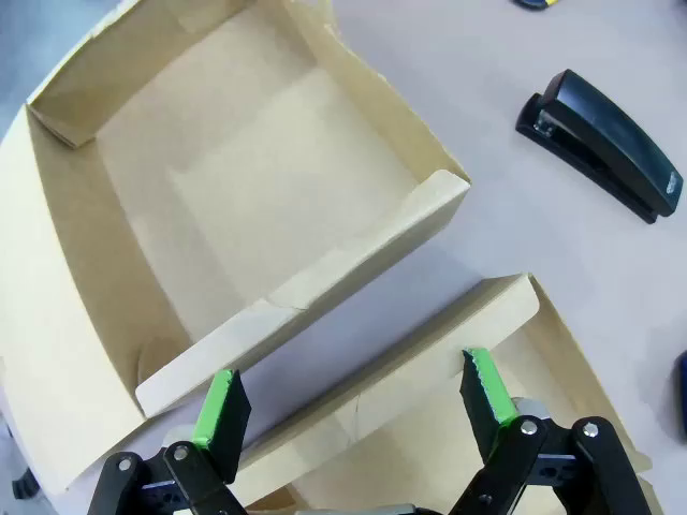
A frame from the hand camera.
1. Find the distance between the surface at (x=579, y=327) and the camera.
~22.1cm
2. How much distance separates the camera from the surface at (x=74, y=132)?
~24.6cm
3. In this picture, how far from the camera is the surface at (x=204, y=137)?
~26.1cm
